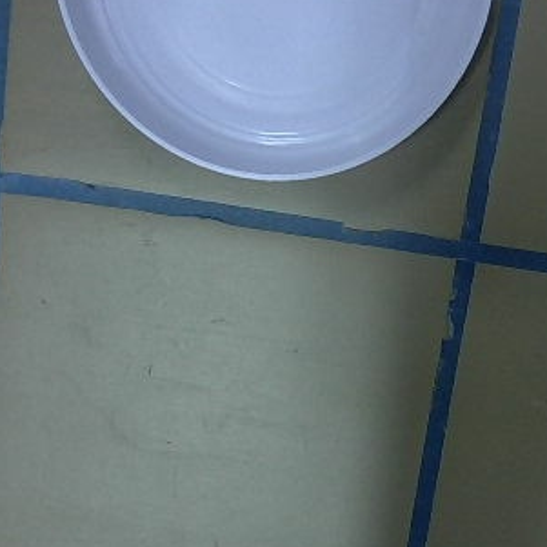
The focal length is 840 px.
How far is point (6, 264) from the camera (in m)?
0.430
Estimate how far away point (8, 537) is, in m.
0.456
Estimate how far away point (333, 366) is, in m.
0.439
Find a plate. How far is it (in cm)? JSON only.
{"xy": [275, 13], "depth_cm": 40.3}
